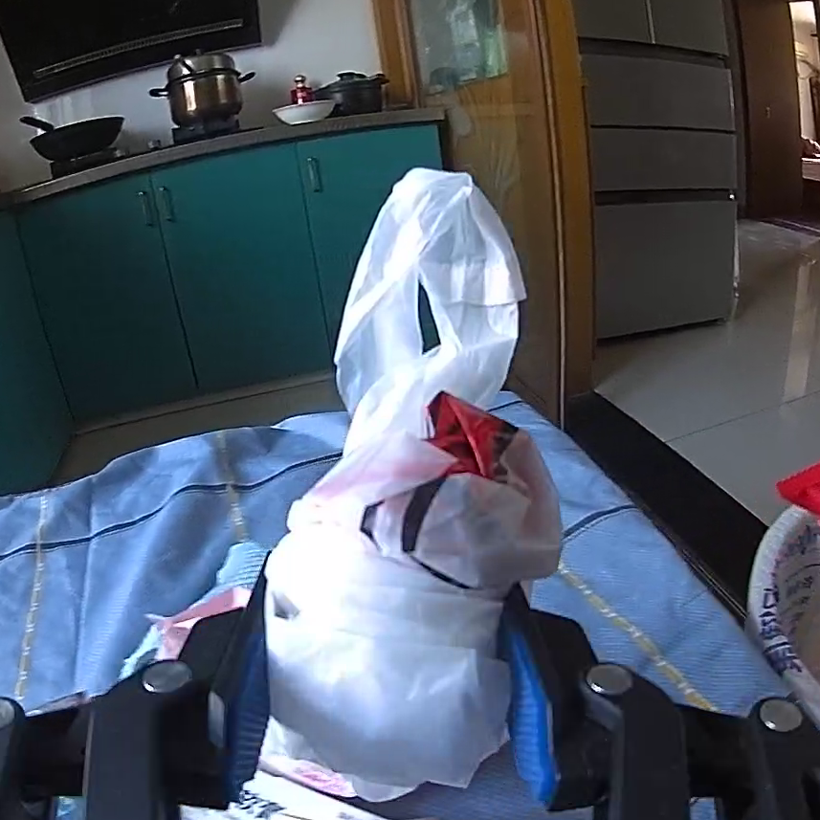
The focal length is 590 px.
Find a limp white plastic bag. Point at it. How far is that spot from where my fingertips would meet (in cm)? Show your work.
Where the fingertips would meet: at (383, 575), depth ~ 13.1 cm
Limp white plastic bag: at (399, 560), depth ~ 9.2 cm
Forward = object depth - fingertip depth = 9.2 - 13.1 = -3.9 cm
Right of the fingertips ~ 0.3 cm
Down from the fingertips ~ -1.3 cm
Straight-line distance = sqrt(forward**2 + right**2 + down**2) = sqrt((-3.9)**2 + 0.3**2 + (-1.3)**2) = 4.1 cm
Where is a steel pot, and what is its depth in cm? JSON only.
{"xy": [203, 89], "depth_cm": 153.5}
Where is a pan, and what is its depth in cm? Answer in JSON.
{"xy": [70, 141], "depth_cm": 144.5}
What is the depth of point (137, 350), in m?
1.627
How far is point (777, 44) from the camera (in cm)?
324.9
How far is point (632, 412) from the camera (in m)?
1.436
